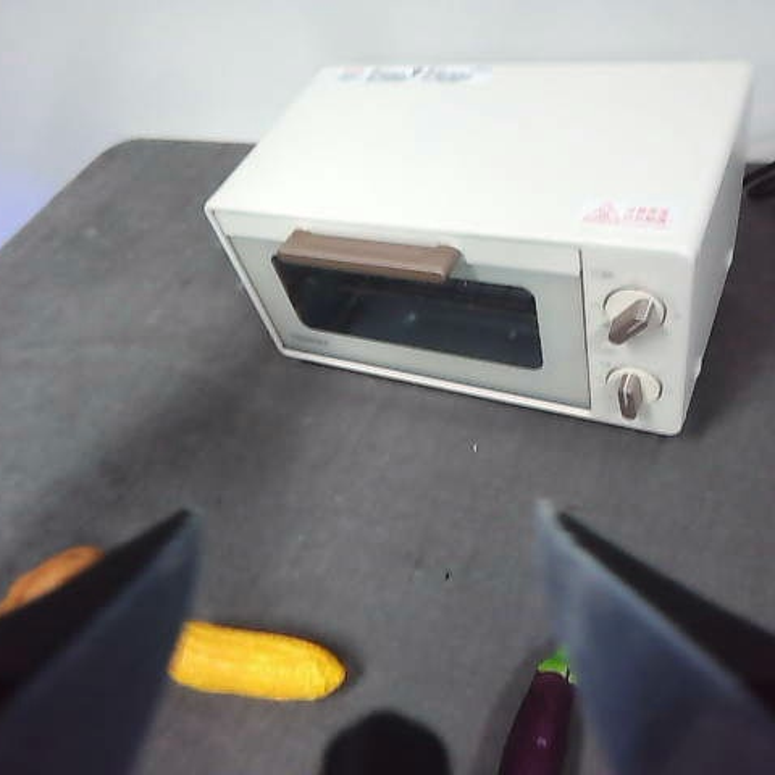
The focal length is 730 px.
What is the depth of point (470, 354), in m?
0.569
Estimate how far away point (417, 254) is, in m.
0.482
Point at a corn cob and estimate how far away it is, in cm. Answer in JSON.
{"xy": [254, 662], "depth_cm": 49.0}
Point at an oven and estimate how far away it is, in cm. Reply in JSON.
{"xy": [493, 242], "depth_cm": 46.1}
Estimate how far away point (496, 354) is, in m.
0.555
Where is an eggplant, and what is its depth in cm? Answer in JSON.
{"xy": [544, 720], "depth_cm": 43.4}
